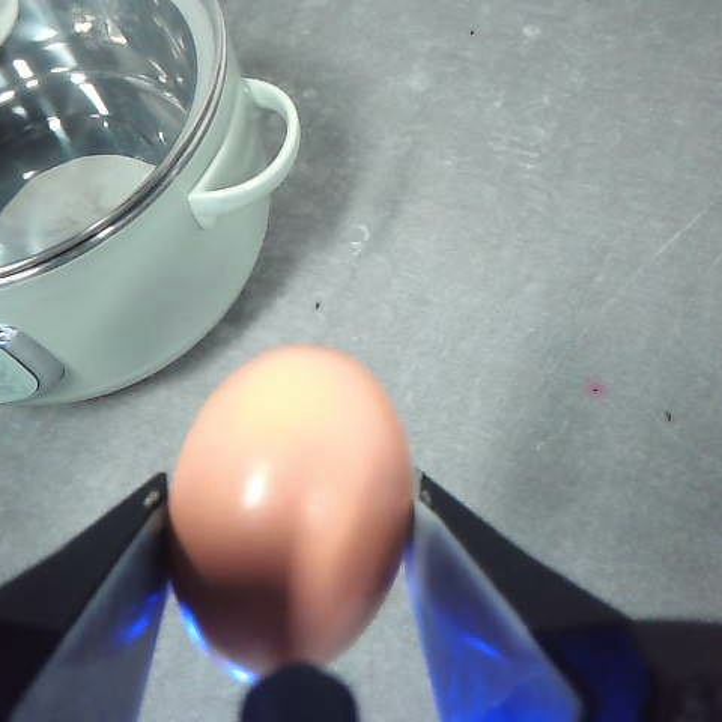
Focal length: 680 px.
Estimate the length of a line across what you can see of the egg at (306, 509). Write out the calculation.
True size ≈ 4.0 cm
Edges: (169, 509), (411, 509)
Size in the image = 411 - 169 = 242 px
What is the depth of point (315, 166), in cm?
44.9
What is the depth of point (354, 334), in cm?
39.5
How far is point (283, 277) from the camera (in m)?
0.417
